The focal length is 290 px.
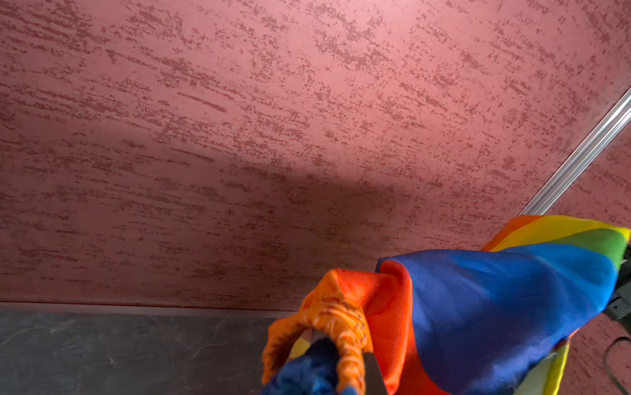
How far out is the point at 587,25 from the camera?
1.537 ft

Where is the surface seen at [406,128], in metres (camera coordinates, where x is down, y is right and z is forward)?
(-0.120, 0.173, 0.527)

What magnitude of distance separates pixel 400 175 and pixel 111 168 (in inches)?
19.84

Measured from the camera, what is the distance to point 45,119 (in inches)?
17.49

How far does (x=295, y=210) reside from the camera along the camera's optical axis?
600 mm

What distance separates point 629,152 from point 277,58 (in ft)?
2.590

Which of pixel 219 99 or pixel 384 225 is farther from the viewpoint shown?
pixel 384 225

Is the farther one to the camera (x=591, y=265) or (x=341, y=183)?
(x=341, y=183)

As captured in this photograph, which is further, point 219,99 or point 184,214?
point 184,214

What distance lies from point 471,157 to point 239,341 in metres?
0.653

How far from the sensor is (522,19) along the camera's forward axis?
0.442 m

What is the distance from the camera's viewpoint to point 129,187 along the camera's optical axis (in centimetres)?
51.9

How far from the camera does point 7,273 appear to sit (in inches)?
23.05

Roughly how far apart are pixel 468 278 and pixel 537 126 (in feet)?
1.932

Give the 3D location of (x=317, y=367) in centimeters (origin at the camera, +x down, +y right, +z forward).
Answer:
(4.3, 0.1, 7.7)

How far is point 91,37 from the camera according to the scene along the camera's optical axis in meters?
0.395

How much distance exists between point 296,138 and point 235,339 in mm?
465

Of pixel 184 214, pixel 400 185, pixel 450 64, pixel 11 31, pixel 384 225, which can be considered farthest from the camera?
pixel 384 225

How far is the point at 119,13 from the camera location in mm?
384

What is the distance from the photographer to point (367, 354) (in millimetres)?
89

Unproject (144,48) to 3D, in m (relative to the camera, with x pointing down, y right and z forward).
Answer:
(-0.179, -0.215, 0.407)

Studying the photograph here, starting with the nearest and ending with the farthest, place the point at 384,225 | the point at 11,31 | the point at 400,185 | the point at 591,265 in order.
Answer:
the point at 591,265
the point at 11,31
the point at 400,185
the point at 384,225

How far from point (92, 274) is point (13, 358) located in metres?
0.151
